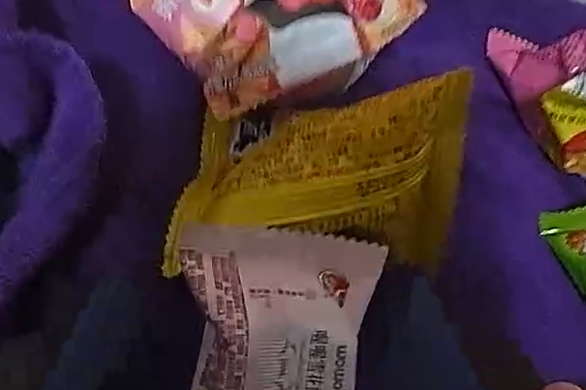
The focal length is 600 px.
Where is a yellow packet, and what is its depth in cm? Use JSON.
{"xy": [353, 171], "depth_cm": 14.7}
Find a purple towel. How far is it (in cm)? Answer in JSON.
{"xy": [42, 151], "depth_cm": 14.6}
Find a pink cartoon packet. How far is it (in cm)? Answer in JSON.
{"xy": [275, 28], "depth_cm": 14.7}
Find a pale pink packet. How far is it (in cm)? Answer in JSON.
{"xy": [275, 375], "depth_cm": 13.5}
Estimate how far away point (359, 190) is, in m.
0.147
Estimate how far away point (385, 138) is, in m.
0.146
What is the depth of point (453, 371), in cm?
8.7
